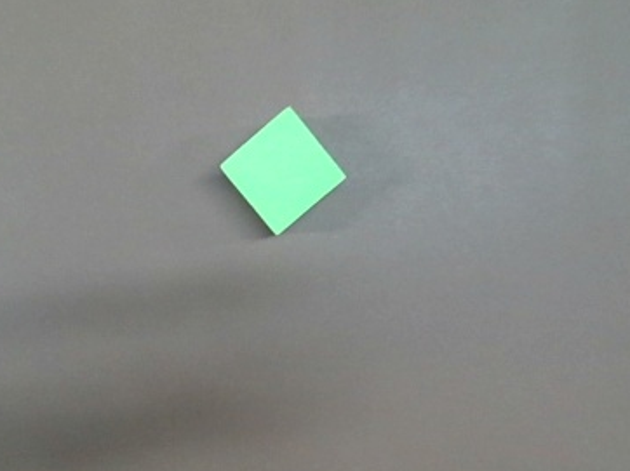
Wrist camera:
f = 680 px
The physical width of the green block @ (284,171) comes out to 5.9 centimeters.
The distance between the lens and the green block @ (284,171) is 44.3 centimeters.
